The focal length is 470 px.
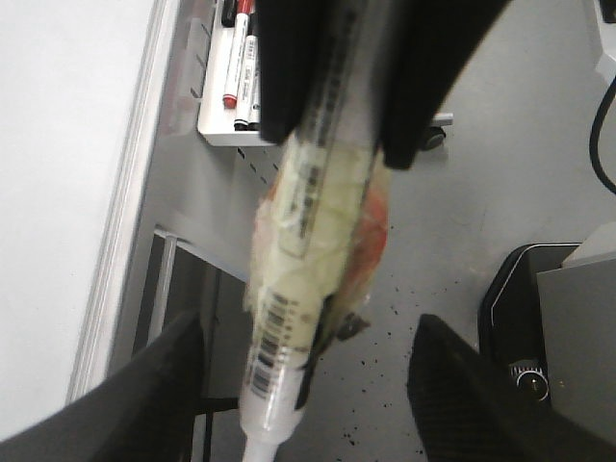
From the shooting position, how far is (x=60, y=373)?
0.26 m

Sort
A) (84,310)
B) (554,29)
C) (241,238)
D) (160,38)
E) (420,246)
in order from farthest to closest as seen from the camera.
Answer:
(554,29), (420,246), (241,238), (160,38), (84,310)

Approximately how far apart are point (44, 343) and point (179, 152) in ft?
0.71

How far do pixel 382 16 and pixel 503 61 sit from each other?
1256 mm

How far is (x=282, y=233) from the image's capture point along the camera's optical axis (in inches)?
3.35

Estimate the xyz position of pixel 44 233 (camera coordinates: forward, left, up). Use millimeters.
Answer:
(269, 148, -12)

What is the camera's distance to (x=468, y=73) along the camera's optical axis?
1.19 meters

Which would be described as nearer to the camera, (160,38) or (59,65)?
(59,65)

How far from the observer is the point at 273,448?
105mm

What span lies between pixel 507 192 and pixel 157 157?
35.84 inches

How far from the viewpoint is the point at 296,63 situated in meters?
0.07

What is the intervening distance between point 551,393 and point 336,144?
0.82 metres

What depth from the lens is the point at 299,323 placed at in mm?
91

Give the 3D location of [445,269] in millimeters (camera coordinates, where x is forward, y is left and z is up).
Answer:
(1033, -296, -124)

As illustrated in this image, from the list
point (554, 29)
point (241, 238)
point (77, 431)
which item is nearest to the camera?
point (77, 431)

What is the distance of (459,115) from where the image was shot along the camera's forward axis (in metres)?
1.15

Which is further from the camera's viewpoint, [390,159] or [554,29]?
[554,29]

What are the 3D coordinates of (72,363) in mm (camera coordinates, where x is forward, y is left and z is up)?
(266, 131, -84)

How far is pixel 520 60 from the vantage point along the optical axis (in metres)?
1.17

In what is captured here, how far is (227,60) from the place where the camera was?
0.51 meters

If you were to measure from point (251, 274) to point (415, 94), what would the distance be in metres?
0.05

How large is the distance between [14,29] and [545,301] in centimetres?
77.5

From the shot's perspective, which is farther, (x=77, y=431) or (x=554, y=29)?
(x=554, y=29)
